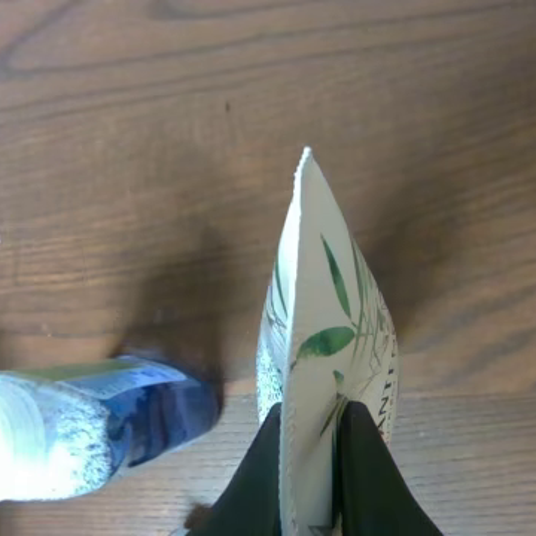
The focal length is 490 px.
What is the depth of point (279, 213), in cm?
28.1
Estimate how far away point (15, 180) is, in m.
0.332
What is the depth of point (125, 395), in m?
0.211
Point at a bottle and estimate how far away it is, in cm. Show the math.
Pixel: (33, 434)
Opposite edges: (19, 370), (36, 499)
Size in pixels = √((36 - 19)² + (499 - 370)²) = 130 px
Real size ≈ 4.9 cm
Distance = focal length · real size / size in pixels = 490 · 4.9 / 130 = 18.5 cm
